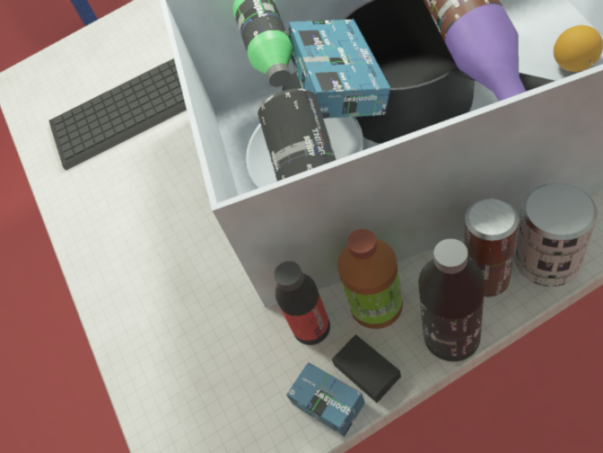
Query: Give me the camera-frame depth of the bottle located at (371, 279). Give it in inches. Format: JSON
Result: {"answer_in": 26.3}
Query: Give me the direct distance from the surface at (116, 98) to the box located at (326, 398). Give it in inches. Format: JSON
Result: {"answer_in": 26.3}
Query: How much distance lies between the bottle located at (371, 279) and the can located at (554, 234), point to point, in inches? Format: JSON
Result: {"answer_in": 7.7}
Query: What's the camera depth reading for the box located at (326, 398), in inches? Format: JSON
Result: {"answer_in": 27.0}
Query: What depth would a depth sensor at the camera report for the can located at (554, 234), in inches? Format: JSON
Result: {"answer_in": 25.9}
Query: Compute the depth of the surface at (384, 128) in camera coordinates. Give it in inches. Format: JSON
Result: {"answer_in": 34.6}
